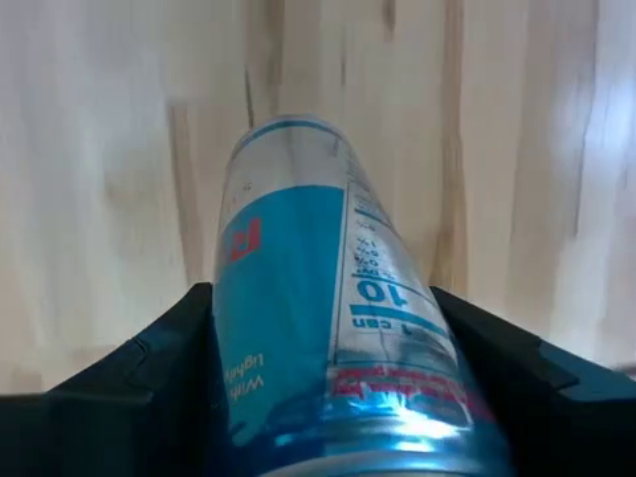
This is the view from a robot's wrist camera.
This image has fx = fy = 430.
The point at 231,40 is at a depth of 22.7 centimetres.
Relative to the camera, the point at 259,184 sits at a depth of 11.3 centimetres.
The point at 331,188 sits deeper in the scene than the point at 565,353, by 3.2 centimetres.
Of the pair the point at 506,217 and the point at 337,314, the one farther out is the point at 506,217.
The distance from the camera to the point at 346,241 is 8.8 centimetres.
Taking depth into account, the point at 231,40 and the point at 506,217 are 21.4 centimetres apart.
The distance from the point at 565,353 to the point at 346,241 is 4.2 centimetres.
